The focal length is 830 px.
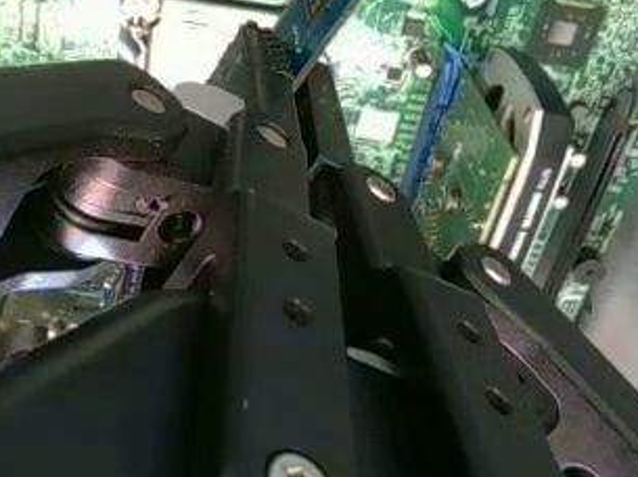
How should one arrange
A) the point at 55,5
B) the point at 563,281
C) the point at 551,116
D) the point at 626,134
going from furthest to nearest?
the point at 563,281 > the point at 626,134 > the point at 55,5 > the point at 551,116

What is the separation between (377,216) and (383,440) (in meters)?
0.04

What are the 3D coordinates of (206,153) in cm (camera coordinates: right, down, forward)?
(-1.8, -1.3, 12.7)

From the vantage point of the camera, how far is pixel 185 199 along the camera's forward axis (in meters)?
0.12

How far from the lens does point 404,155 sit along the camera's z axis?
1.000 feet

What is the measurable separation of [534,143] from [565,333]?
0.11 m

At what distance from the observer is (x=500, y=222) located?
0.24 metres

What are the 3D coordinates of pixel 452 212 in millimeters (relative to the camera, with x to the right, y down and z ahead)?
(40, -9, 262)

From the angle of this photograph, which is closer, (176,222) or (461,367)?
(461,367)

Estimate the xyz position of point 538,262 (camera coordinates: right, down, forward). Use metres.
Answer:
(0.083, 0.008, 0.332)

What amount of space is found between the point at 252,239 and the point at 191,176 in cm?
2.9

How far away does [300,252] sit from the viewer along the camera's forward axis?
0.10 m

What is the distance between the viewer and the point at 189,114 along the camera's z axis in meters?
0.13

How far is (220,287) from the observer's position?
9.1 centimetres

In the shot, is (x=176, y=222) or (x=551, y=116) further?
(x=551, y=116)

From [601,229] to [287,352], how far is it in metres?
0.27

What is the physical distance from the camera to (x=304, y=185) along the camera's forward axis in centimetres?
12.2

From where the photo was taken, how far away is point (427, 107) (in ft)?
0.94

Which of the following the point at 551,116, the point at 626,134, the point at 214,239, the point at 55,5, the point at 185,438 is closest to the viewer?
the point at 185,438

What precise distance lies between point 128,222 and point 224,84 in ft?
0.16

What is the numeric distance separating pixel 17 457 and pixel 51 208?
1.94 inches

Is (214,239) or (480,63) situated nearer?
(214,239)

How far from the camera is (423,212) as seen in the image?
290 mm
